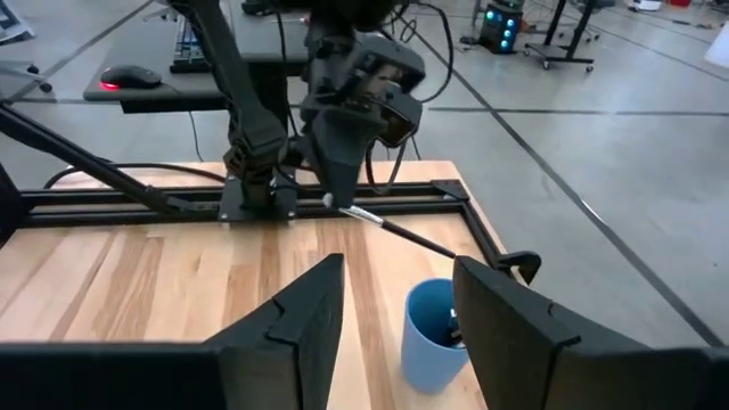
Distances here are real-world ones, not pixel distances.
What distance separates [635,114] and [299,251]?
4.039 meters

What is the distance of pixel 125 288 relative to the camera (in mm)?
499

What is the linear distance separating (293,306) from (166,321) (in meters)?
0.479

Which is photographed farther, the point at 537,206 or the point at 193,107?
the point at 537,206

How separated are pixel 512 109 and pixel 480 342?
356.6 cm

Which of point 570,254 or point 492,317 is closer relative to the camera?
point 492,317

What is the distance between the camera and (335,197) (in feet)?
0.978

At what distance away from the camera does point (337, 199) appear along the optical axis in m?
0.297

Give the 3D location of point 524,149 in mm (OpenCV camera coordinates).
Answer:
(1189, -429, 2765)

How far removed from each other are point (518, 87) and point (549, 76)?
624 millimetres

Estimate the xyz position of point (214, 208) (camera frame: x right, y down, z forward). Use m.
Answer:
(-0.249, 0.003, 0.610)

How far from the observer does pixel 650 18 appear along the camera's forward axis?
18.728 feet

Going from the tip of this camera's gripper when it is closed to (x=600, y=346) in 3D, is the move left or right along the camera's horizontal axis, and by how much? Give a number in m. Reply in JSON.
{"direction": "right", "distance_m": 0.027}

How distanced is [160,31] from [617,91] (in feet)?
14.424

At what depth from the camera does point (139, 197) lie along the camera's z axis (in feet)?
1.845

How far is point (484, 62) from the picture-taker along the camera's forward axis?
13.980 feet

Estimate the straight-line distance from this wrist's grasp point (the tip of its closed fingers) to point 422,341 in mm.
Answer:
270

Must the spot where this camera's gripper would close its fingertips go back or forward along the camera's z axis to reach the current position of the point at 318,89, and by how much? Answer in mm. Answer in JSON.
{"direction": "forward", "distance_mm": 200}

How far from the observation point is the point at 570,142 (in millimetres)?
2912

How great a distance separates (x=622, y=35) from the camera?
5.267 meters

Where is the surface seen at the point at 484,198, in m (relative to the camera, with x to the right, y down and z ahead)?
(0.724, -0.051, 2.253)

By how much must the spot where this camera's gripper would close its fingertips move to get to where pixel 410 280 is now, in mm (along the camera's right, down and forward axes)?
(57, 93, 450)

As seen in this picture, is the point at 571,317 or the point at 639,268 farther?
the point at 639,268

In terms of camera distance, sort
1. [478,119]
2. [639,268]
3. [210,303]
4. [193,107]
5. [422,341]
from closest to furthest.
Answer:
[422,341] < [210,303] < [193,107] < [639,268] < [478,119]

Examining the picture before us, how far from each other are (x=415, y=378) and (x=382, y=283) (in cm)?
16.0

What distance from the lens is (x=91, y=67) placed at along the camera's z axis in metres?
3.076

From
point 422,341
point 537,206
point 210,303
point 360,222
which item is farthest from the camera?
point 537,206
